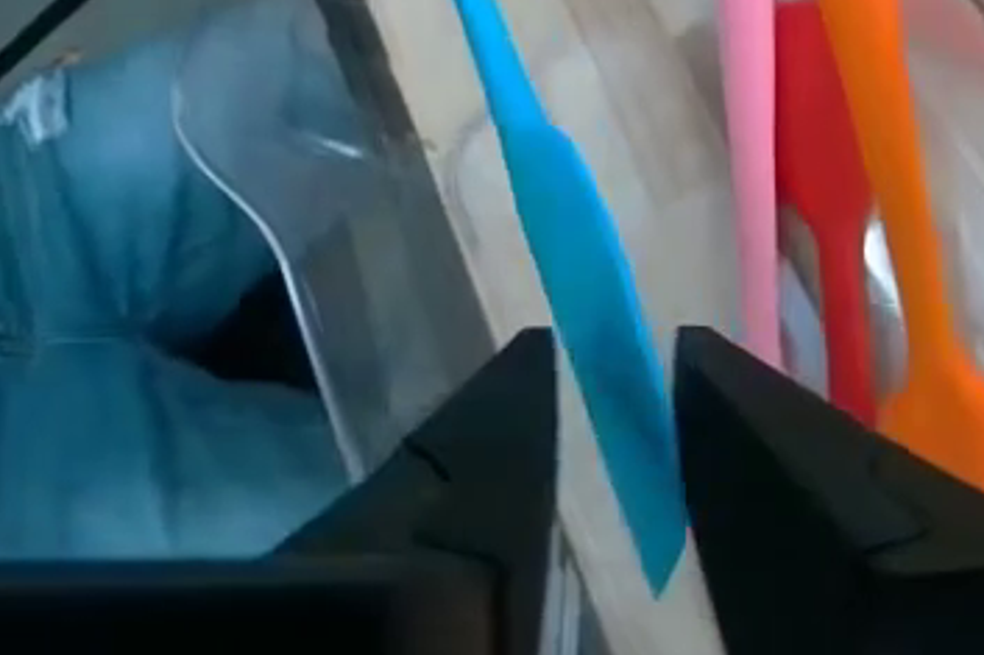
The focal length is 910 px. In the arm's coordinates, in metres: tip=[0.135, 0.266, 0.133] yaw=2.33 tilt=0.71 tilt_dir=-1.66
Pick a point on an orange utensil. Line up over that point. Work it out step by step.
Orange utensil: pixel (951, 416)
Where the gripper would land: (857, 370)
Offset right in the picture ≈ 0.022 m
Offset up in the picture ≈ -0.010 m
Picture right, in the arm's axes = (cos(yaw), sin(yaw)) = (cos(2.33), sin(2.33)) = (-0.688, 0.725)
Picture up, in the arm's axes = (-sin(yaw), cos(yaw)) = (-0.725, -0.688)
Move = offset right · picture right + offset up · picture up = 0.022 · (-0.688, 0.725) + (-0.010) · (-0.725, -0.688) = (-0.008, 0.023) m
Goal = tip + move = (0.135, 0.266) + (-0.008, 0.023) = (0.127, 0.289) m
Length of the move = √((-0.008)² + 0.023²) = 0.024 m
Lined up to begin with (within 0.02 m)? 0.024 ≥ 0.02, so no
